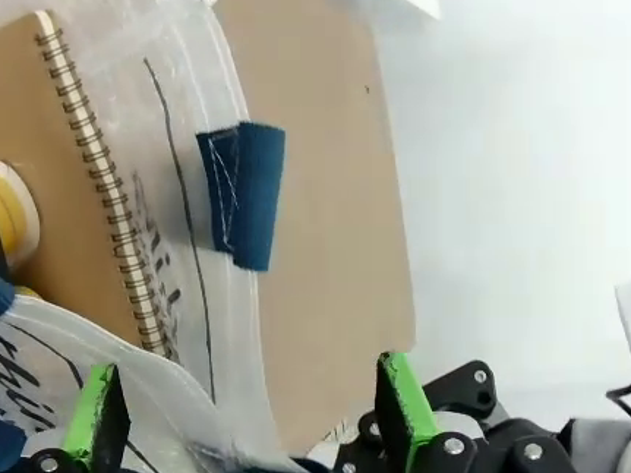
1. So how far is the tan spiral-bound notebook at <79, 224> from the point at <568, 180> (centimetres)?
I get 123.9 centimetres.
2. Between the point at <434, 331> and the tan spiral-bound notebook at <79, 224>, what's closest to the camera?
It's the tan spiral-bound notebook at <79, 224>.
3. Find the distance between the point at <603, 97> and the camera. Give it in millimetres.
I'd say 1131 millimetres.
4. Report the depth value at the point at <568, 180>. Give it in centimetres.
Depth: 120.1 centimetres.
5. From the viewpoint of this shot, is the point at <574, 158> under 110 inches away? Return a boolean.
true
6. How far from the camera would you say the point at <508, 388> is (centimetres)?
Roughly 131.2 centimetres.
